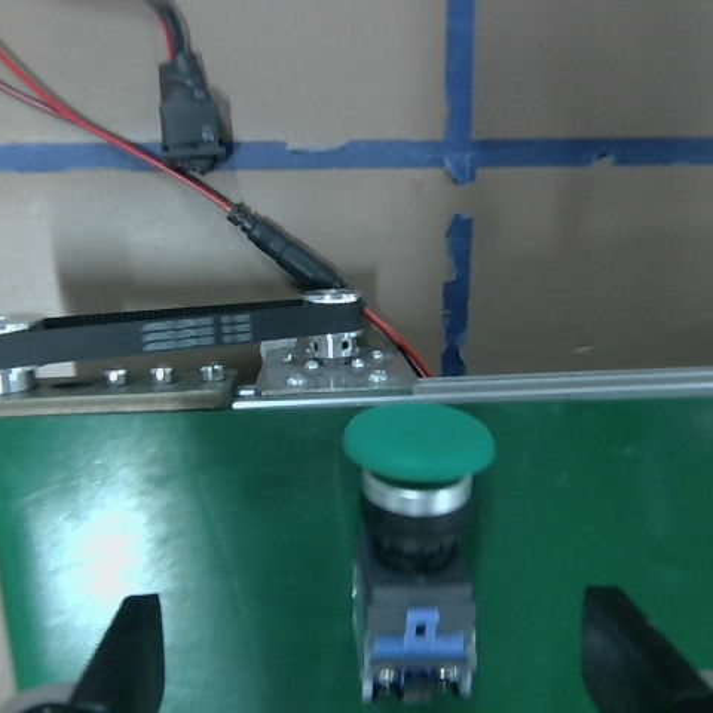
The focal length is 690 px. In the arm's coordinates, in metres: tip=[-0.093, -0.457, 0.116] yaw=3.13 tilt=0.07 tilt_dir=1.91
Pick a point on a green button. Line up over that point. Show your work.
Green button: pixel (419, 444)
Spot straight below the gripper: (351, 522)
Offset right in the image ~ 0.018 m
Offset up in the image ~ 0.027 m
Image right, in the arm's axes = (cos(yaw), sin(yaw)) = (cos(3.13), sin(3.13)) = (-1.000, 0.012)
Image up, in the arm's axes = (-sin(yaw), cos(yaw)) = (-0.012, -1.000)
Move = offset right * image right + offset up * image up = 0.018 * (-1.000, 0.012) + 0.027 * (-0.012, -1.000) = (-0.018, -0.027) m
Target = tip + move = (-0.093, -0.457) + (-0.018, -0.027) = (-0.111, -0.484) m
Length of the move = sqrt((-0.018)**2 + (-0.027)**2) = 0.032 m
Lined up to begin with (within 0.02 m)? 0.032 >= 0.02, so no
